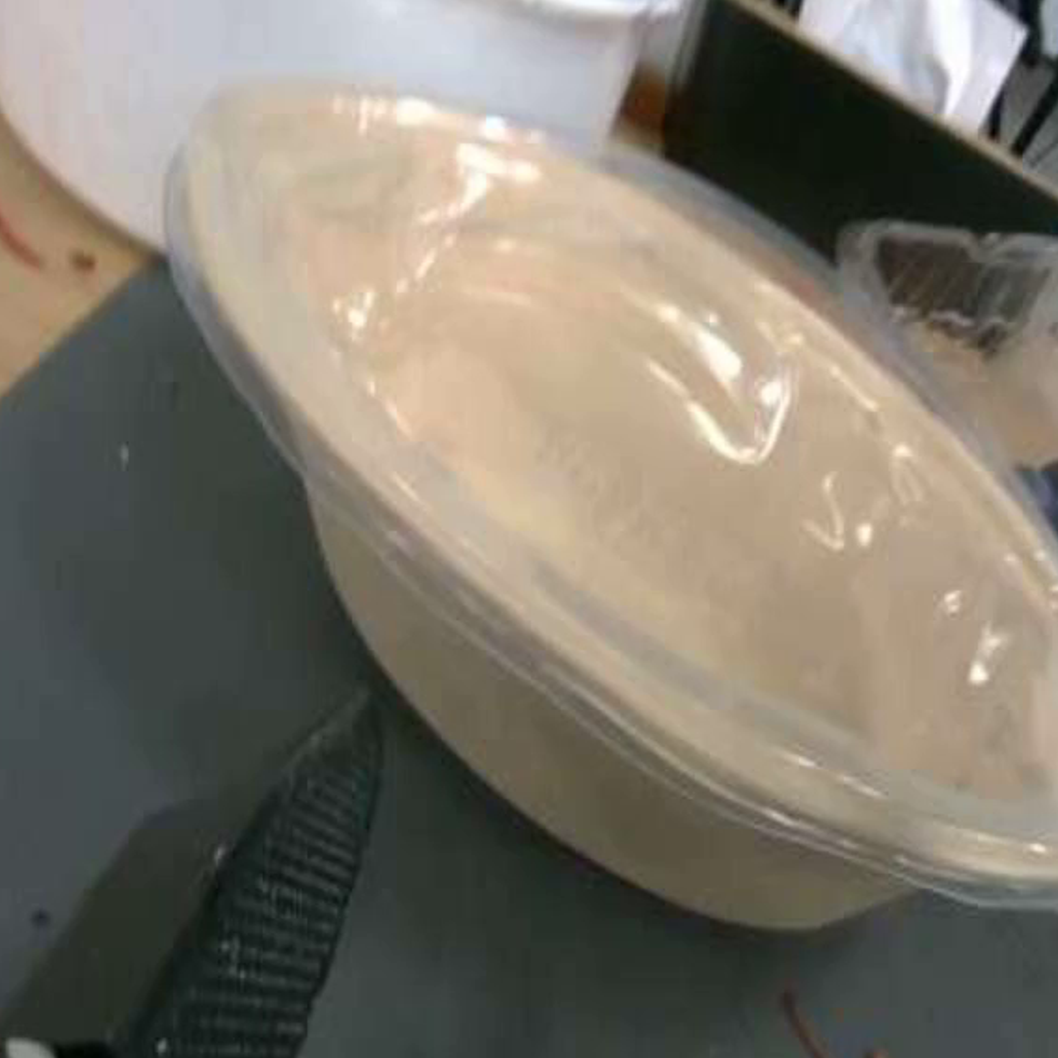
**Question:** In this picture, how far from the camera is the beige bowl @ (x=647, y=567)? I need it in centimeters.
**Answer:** about 20.9 cm

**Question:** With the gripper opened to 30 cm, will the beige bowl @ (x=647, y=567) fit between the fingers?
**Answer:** yes

